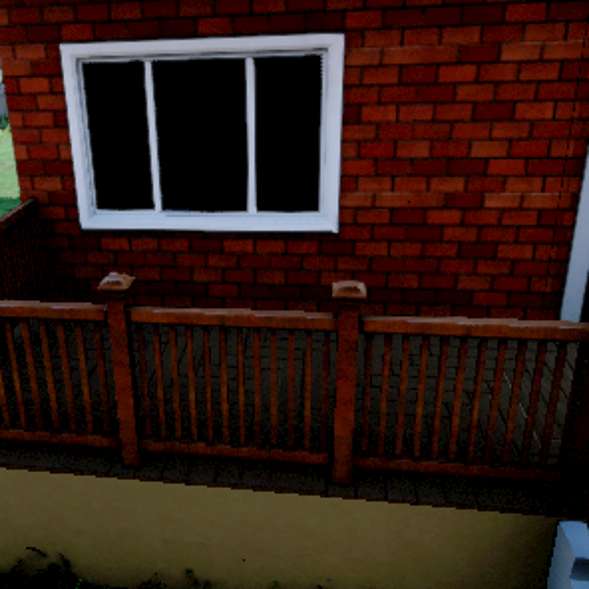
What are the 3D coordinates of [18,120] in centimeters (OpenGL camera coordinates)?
(-212, 134, -454)

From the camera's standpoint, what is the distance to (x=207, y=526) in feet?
11.3

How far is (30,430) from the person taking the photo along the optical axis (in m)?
3.35

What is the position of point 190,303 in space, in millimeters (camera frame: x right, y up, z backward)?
(-876, -61, -5141)

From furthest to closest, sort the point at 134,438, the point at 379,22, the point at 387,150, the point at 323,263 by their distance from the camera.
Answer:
the point at 323,263 > the point at 387,150 > the point at 379,22 > the point at 134,438

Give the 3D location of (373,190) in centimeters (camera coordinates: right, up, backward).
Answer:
(54, 77, -470)

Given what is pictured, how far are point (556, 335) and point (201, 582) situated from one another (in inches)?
89.2

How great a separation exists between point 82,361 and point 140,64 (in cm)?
234

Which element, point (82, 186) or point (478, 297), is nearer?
point (82, 186)

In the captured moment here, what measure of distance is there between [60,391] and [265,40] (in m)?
2.72

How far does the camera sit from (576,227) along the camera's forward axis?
474cm

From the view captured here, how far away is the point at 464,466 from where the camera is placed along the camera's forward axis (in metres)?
3.29

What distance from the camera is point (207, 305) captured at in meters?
5.14

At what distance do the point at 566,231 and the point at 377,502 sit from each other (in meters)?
2.55

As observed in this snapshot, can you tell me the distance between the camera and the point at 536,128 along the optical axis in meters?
4.50

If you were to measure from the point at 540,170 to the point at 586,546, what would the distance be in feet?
8.13

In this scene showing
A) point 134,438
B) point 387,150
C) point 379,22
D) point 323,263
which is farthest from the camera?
point 323,263

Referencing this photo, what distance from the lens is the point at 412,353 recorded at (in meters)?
4.63

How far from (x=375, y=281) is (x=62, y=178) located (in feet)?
8.36

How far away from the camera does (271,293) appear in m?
5.08

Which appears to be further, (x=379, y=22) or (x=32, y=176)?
(x=32, y=176)

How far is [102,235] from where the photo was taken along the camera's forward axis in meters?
4.92
